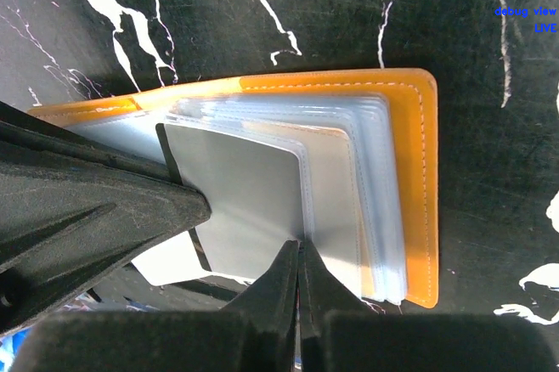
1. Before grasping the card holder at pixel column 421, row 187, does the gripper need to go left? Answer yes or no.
No
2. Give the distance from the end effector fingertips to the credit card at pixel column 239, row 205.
2.9 cm
